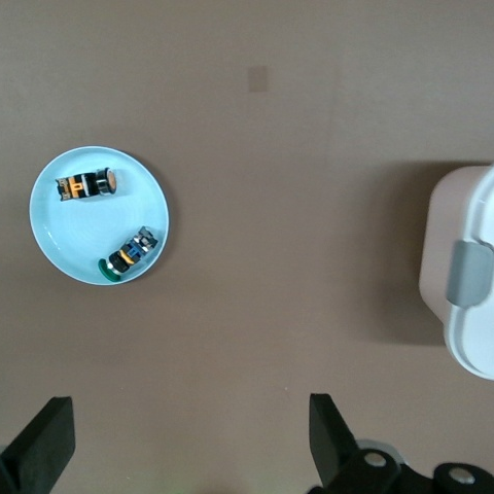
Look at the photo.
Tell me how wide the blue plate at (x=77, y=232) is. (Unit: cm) 18.4
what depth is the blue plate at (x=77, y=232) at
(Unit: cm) 54.5
